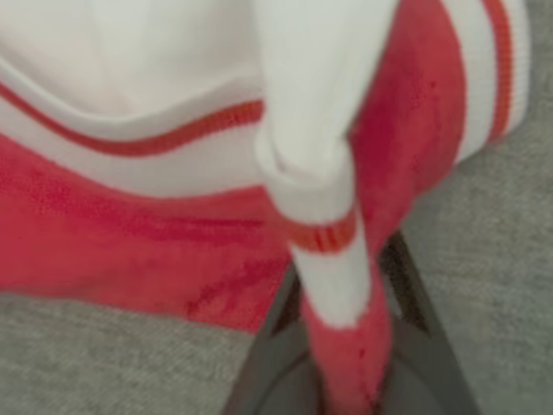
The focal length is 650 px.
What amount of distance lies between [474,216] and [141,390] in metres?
0.06

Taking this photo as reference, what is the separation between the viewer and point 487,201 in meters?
0.10

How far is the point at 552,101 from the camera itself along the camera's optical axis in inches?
3.73

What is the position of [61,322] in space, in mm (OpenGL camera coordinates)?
(-36, -19, -111)

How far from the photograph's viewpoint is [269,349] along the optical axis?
0.08 m

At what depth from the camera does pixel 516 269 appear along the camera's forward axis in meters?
0.10

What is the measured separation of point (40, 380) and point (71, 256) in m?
0.02

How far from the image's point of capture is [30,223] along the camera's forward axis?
10.9 cm

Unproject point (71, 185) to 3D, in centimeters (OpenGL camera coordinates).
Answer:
(-3.3, 0.4, -10.9)

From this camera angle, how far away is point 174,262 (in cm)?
10.3

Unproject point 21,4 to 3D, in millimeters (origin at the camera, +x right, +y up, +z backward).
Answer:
(-43, 34, -111)

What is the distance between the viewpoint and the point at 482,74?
91mm

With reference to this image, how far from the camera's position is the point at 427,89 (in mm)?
90

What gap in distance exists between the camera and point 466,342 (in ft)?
0.31
